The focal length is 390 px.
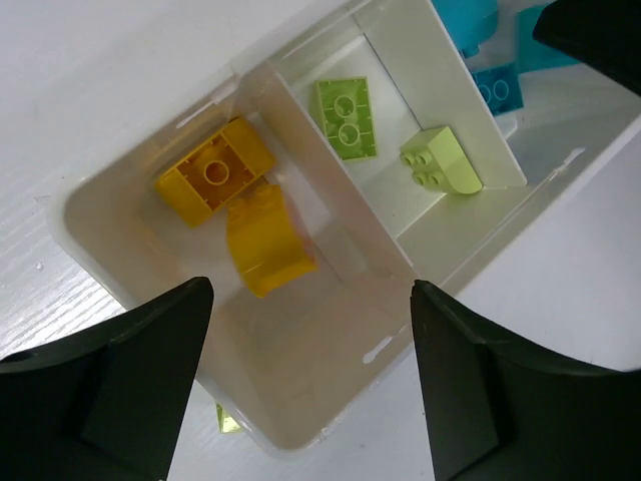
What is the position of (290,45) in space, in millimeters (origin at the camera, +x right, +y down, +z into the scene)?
(-12, -78, 155)

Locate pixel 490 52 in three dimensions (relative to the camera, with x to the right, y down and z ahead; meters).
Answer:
(0.116, -0.131, 0.267)

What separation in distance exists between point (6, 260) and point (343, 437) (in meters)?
0.233

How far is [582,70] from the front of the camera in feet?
0.777

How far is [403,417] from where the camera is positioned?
0.959ft

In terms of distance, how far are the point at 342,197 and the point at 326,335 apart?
8.0 centimetres

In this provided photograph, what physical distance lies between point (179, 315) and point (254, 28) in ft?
0.605

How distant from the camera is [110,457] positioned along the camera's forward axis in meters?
0.083

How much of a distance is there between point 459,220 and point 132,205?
0.188 m

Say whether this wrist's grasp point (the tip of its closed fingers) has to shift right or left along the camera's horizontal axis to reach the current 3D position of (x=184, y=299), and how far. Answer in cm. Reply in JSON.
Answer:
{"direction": "left", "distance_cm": 3.7}

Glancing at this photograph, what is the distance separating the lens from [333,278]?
261 millimetres

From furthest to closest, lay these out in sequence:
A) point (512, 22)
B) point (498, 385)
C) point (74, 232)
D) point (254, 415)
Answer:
1. point (512, 22)
2. point (254, 415)
3. point (74, 232)
4. point (498, 385)

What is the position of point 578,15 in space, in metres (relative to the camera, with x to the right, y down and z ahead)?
(0.101, -0.090, 0.153)

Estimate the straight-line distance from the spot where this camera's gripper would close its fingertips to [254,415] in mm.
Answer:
61

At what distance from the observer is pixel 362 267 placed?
0.267 metres

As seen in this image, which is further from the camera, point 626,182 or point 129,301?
point 626,182

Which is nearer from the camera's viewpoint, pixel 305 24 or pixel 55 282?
pixel 305 24

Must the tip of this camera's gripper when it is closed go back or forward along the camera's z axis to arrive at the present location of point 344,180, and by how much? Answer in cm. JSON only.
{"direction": "forward", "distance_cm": 4.5}

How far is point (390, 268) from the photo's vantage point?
23.0 centimetres

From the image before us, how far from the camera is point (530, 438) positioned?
0.061m

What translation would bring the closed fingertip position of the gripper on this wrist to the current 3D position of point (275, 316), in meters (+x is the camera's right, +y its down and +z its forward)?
(-0.022, 0.029, 0.101)

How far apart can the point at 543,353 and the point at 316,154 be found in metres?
0.146

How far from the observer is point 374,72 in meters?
0.251

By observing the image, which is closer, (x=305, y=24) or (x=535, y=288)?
(x=305, y=24)

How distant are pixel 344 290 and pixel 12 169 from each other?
0.643ft

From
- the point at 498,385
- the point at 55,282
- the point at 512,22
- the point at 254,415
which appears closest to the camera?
the point at 498,385

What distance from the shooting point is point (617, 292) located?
356mm
